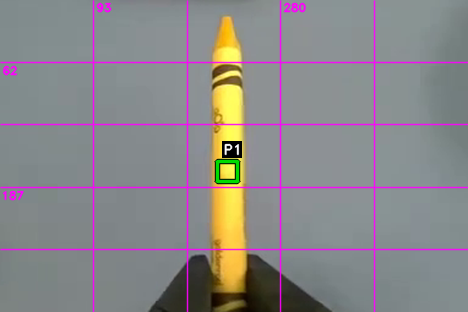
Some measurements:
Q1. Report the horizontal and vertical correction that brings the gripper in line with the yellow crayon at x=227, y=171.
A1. Left by 0.3 cm, up by 2.9 cm

